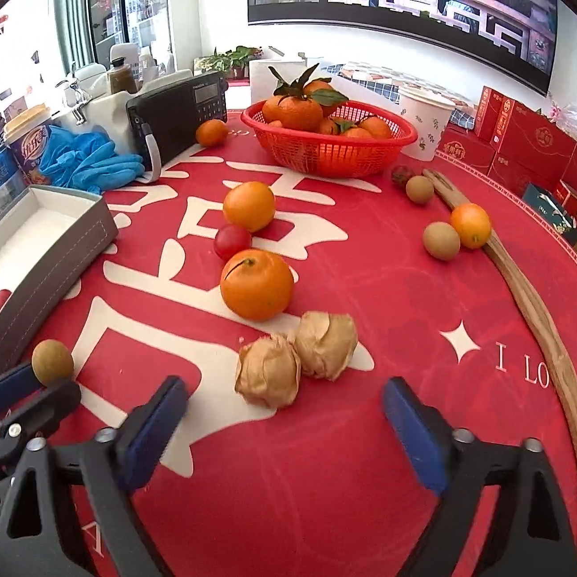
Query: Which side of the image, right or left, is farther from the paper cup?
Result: left
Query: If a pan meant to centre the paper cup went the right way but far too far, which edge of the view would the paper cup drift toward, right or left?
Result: left
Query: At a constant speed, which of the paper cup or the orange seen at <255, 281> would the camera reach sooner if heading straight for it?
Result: the orange
